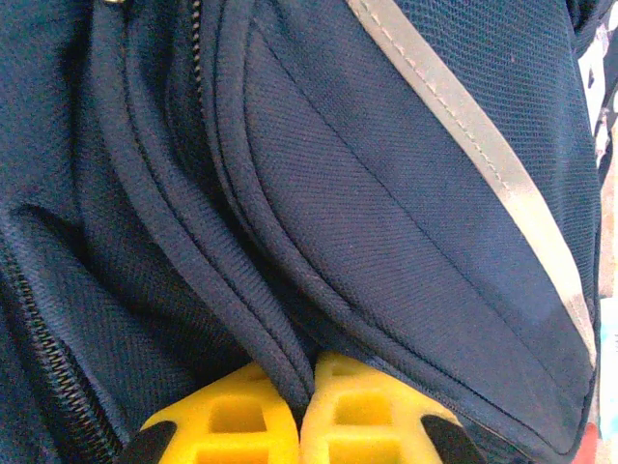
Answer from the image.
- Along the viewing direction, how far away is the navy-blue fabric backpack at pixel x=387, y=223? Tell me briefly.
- The range from the camera to the navy-blue fabric backpack at pixel x=387, y=223 is 9.3 centimetres.
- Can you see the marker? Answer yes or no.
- No
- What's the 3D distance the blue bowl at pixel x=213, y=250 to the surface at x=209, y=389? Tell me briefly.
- This image doesn't seem to have a blue bowl in it.
